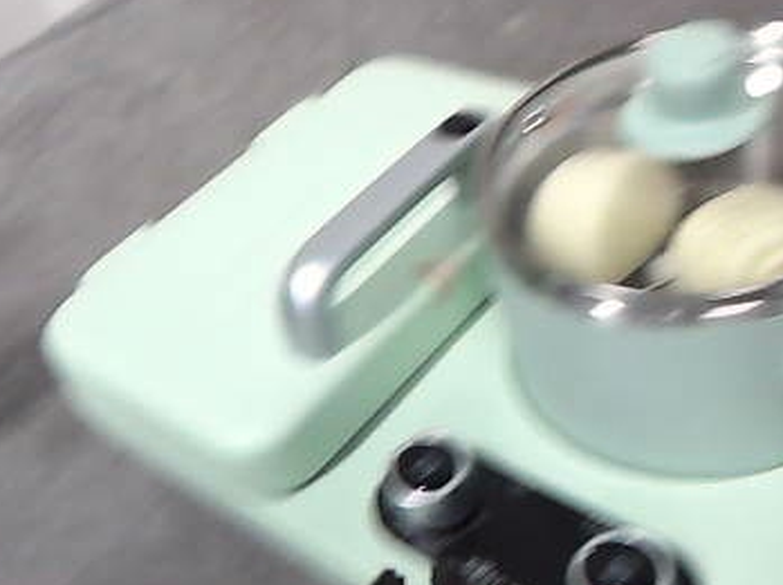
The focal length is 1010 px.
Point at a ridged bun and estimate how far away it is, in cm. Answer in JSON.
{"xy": [754, 236], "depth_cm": 36.1}
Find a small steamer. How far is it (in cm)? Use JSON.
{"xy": [701, 353], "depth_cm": 32.7}
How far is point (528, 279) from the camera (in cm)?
34.6
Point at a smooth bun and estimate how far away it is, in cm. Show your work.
Location: (602, 211)
Edges: (555, 168), (644, 257)
Size in the image = sqrt((644 - 555)^2 + (257 - 168)^2) = 126 px
Real size ≈ 5.0 cm
Distance from the camera = focal length * real size / size in the image = 1010 * 5.0 / 126 = 40.1 cm
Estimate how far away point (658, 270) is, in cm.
39.8
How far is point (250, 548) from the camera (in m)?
0.47
